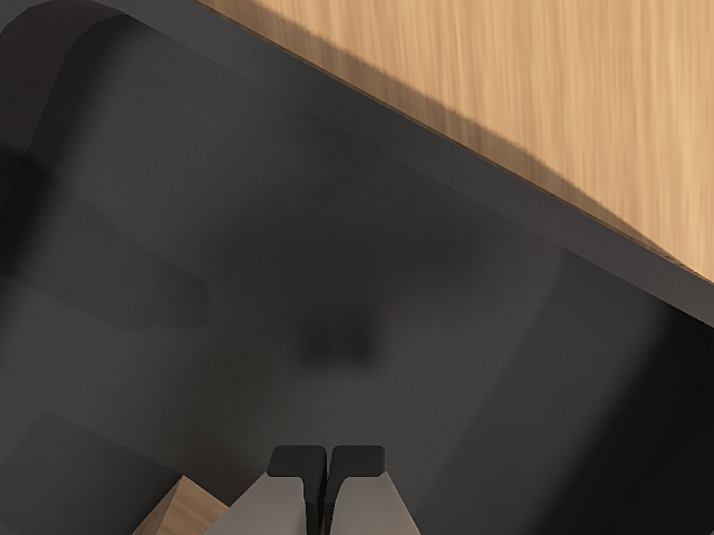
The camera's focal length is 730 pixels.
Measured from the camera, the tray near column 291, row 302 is 5.6 inches away.
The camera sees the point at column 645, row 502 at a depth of 5.7 inches.
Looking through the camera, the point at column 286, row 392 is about 5.8 inches away.
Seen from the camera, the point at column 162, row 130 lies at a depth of 5.3 inches.
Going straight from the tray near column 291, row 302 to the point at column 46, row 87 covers 2.3 inches.
